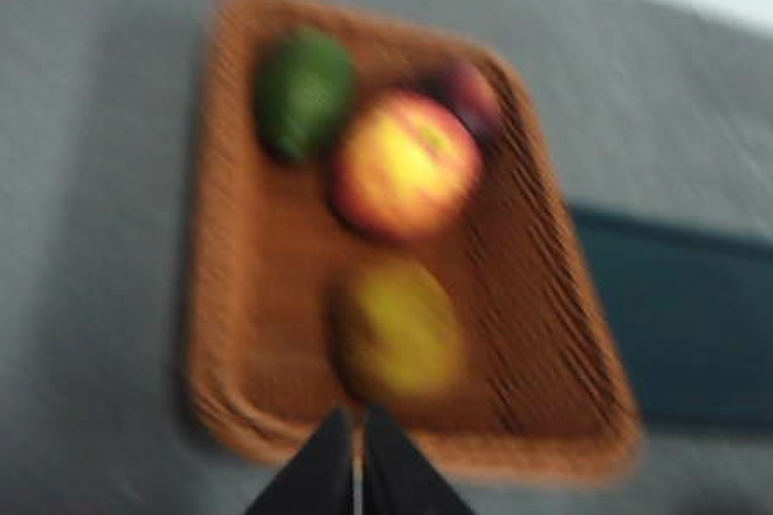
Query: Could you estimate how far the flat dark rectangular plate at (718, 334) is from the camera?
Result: about 0.497 metres
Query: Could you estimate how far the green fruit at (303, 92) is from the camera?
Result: about 0.408 metres
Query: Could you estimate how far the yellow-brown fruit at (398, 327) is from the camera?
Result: about 0.338 metres
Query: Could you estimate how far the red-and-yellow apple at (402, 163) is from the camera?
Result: about 0.381 metres
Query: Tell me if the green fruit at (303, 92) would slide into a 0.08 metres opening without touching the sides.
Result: yes
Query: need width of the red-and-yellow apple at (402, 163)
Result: about 0.071 metres
